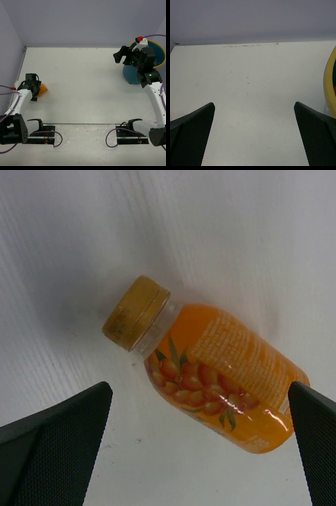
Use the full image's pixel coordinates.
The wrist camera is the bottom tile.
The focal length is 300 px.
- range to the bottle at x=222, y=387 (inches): 5.9
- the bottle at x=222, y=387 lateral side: right
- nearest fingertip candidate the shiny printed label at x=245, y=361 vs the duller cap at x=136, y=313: shiny printed label
